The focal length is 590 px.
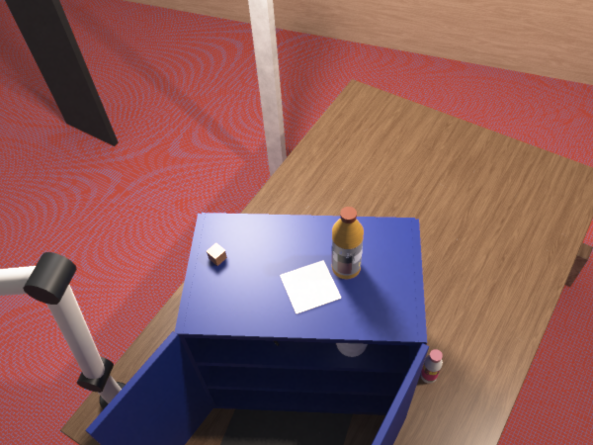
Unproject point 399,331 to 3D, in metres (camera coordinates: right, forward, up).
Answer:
(0.201, 1.134, -0.212)

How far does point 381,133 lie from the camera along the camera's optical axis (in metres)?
2.056

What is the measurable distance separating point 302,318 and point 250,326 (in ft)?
0.343

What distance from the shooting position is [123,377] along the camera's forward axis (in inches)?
61.42

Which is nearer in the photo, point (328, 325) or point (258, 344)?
point (328, 325)

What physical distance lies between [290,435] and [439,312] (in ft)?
1.745

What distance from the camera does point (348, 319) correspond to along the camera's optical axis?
3.790 feet

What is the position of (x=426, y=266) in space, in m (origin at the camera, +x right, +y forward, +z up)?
(0.382, 1.723, -0.130)

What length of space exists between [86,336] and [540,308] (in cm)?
118.7

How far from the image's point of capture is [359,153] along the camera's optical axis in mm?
2005

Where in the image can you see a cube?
[216,254]

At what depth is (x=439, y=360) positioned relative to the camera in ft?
4.627

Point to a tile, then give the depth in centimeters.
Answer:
[310,287], 120.1 centimeters

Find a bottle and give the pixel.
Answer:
(347, 244)

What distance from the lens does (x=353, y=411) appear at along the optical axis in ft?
4.781

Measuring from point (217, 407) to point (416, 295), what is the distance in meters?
0.634

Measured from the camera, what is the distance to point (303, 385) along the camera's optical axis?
136.3 cm

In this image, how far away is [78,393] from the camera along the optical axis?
243.0 centimetres
